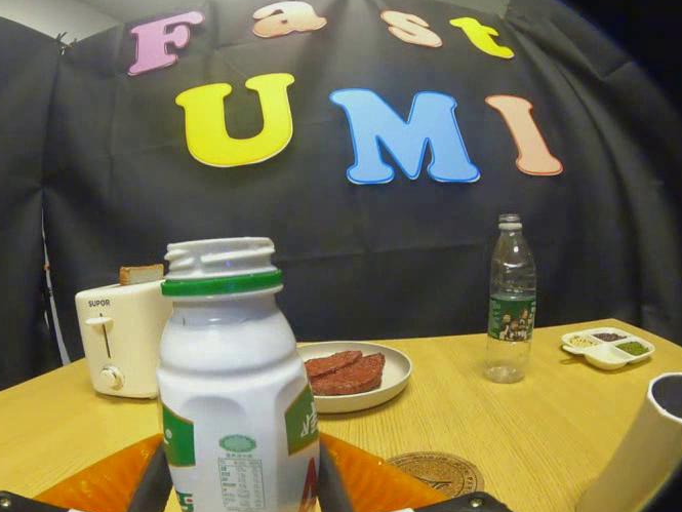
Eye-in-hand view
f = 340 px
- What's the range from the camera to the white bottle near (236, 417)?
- about 0.078m
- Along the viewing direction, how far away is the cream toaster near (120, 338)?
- about 0.304m
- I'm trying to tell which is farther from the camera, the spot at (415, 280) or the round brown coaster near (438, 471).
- the spot at (415, 280)
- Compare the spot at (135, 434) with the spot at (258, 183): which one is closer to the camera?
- the spot at (135, 434)
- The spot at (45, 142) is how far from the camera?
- about 0.596m
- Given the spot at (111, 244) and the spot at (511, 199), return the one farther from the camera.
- the spot at (511, 199)
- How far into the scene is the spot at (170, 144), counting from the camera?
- about 0.695m
